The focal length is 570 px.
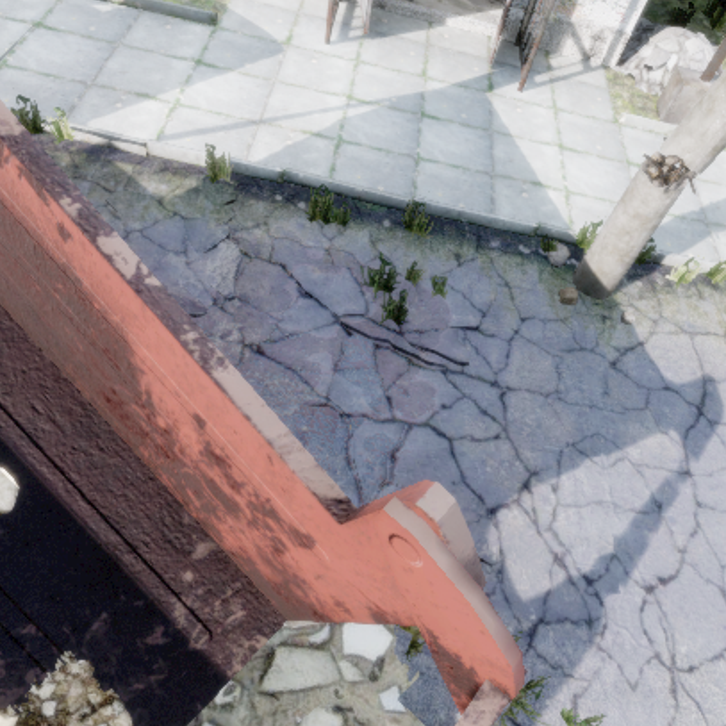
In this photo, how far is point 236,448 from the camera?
64.8 inches

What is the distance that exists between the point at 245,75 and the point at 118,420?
6923mm

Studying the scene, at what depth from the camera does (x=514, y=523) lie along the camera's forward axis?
15.1 feet

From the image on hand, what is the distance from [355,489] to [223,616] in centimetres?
219

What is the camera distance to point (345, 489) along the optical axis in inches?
180

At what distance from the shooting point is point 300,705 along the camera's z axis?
330 cm

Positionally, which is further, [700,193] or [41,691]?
[700,193]

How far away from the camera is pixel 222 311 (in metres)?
5.56

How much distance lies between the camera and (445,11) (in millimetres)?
10074

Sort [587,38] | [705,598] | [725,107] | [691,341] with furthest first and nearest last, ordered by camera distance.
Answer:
[587,38]
[691,341]
[725,107]
[705,598]

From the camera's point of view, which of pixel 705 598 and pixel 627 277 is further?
pixel 627 277

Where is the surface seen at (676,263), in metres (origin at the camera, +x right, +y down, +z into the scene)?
(3.85, -1.17, 7.00)

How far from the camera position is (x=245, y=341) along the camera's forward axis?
5377mm

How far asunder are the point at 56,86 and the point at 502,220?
5.45 meters

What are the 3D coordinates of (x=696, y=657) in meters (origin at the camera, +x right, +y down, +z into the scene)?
(2.61, 2.31, 4.09)

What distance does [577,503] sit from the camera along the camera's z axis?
4796mm

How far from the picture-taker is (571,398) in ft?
18.1

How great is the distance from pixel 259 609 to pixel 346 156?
605 centimetres

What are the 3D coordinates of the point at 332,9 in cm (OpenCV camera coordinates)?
(-39, -481, 863)

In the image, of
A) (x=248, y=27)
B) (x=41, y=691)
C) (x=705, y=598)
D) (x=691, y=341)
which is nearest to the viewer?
(x=41, y=691)

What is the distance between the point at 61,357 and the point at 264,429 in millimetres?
1433

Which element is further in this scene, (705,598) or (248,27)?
(248,27)

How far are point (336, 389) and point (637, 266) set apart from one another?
4.23m
